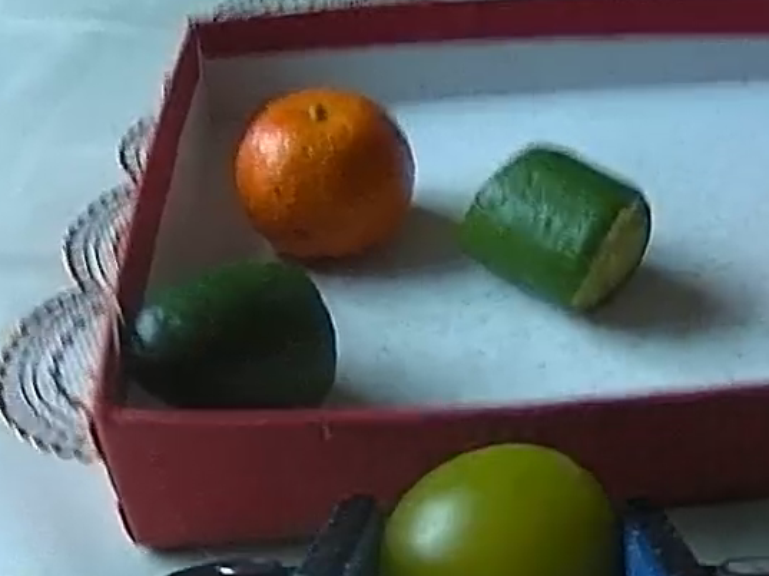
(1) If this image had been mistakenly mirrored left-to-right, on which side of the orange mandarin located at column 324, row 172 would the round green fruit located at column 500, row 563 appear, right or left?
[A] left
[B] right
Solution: A
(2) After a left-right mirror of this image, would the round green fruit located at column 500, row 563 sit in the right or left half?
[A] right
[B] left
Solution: B
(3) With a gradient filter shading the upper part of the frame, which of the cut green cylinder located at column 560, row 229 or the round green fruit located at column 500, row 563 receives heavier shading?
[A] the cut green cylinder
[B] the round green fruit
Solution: A
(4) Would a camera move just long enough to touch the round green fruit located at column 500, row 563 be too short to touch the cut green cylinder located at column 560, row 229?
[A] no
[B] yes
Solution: B
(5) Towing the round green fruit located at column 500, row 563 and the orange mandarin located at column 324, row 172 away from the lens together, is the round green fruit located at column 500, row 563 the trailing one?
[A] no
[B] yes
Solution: B
